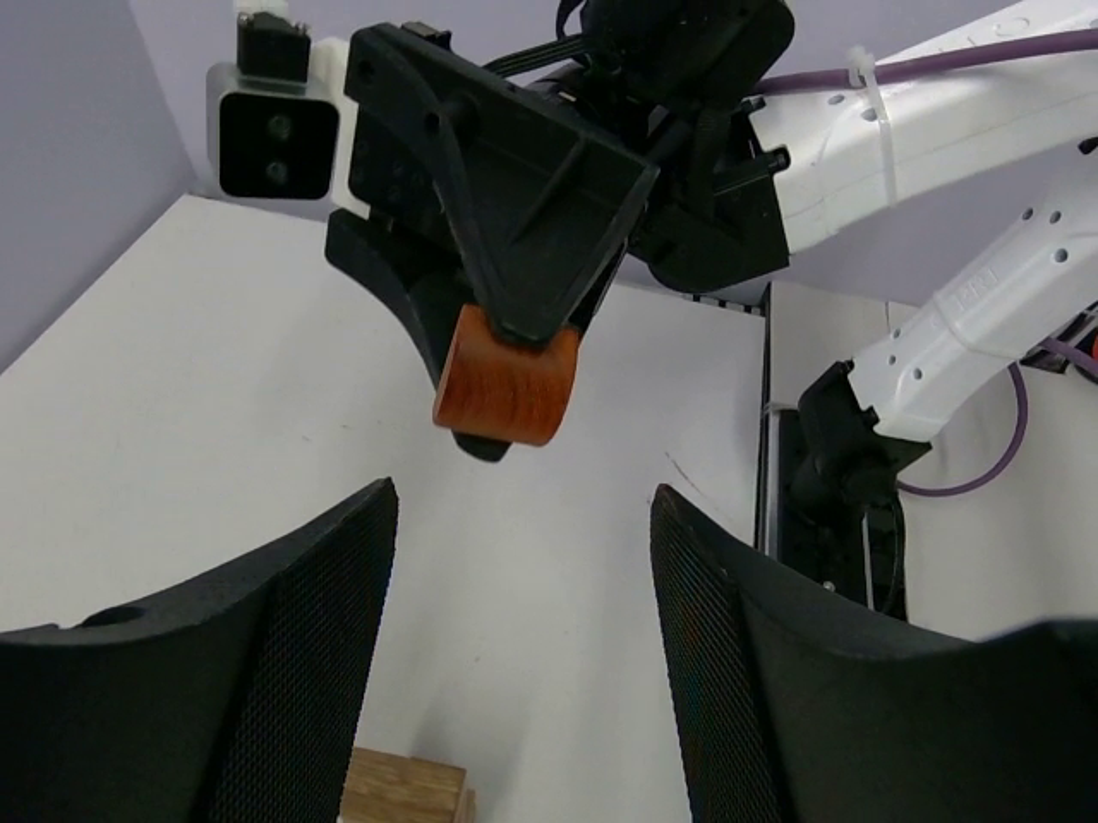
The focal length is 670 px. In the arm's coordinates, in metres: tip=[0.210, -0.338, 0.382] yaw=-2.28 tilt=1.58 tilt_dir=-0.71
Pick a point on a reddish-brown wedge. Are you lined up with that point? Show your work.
Reddish-brown wedge: pixel (501, 393)
Where the gripper would land if lowered straight down: (507, 808)
Gap right in the image ≈ -0.005 m
Gap up in the image ≈ 0.026 m
Image right, in the arm's axes = (cos(yaw), sin(yaw)) = (cos(-2.28), sin(-2.28)) = (-0.651, -0.759)
Image up, in the arm's axes = (-sin(yaw), cos(yaw)) = (0.759, -0.651)
Move = gap right · image right + gap up · image up = -0.005 · (-0.651, -0.759) + 0.026 · (0.759, -0.651) = (0.023, -0.013) m
New position = tip + move = (0.210, -0.338) + (0.023, -0.013) = (0.233, -0.351) m
Length of the move = √(0.023² + (-0.013)²) = 0.026 m
Lined up (within 0.02 m)? 0.026 ≥ 0.02, so no
